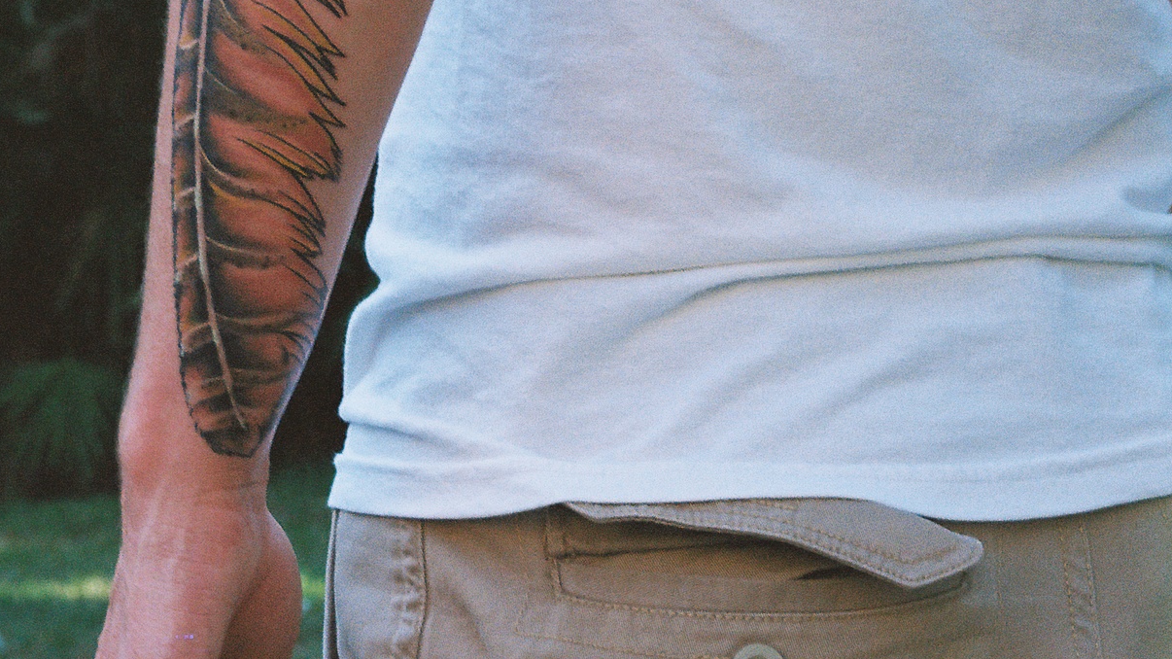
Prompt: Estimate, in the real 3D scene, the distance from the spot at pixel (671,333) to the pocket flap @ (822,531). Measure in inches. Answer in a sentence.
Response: The segment joining the spot at pixel (671,333) and the pocket flap @ (822,531) has a length of 3.2 inches.

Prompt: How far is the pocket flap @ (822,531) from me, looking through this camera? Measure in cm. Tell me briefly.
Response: The pocket flap @ (822,531) is at a depth of 81.6 centimeters.

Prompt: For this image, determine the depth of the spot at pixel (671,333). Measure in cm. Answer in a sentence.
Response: In this image, the depth of the spot at pixel (671,333) is roughly 84.5 centimeters.

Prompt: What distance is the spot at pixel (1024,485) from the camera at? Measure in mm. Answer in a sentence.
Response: The distance between the lens and the spot at pixel (1024,485) is 848 millimeters.

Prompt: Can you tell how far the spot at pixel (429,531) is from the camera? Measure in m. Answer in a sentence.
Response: Along the camera's viewing axis, the spot at pixel (429,531) is 0.873 meters out.

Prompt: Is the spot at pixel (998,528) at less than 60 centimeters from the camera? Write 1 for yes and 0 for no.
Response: 0

